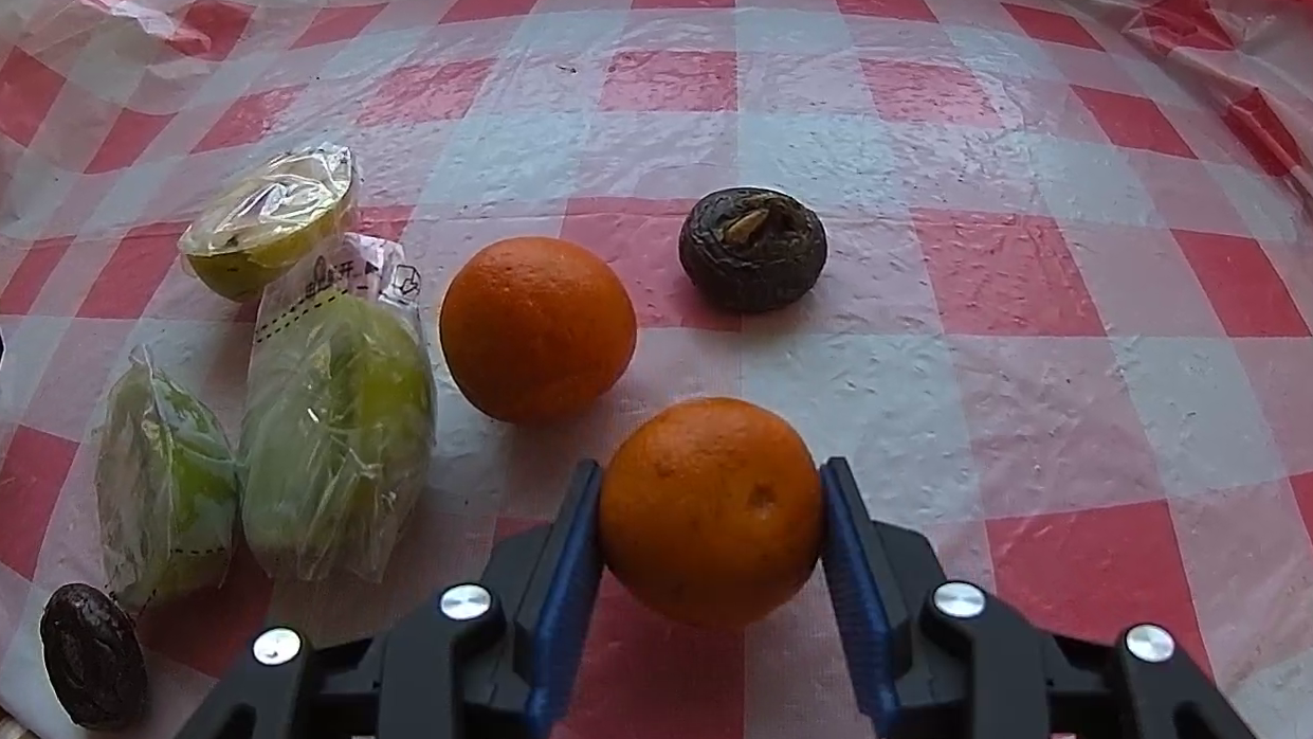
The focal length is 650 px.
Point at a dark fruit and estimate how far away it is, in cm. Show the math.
Pixel: (750, 250)
Endpoints: (678, 250), (826, 250)
Span in the image = 826 − 678 = 148 px
Actual span ≈ 4.0 cm
Depth = focal length × actual span ÷ span in the image = 650 × 4.0 ÷ 148 = 17.6 cm
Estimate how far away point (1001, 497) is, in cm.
14.3
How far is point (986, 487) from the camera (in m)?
0.145
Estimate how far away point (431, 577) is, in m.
0.130
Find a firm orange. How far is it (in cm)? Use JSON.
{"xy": [539, 322], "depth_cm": 13.1}
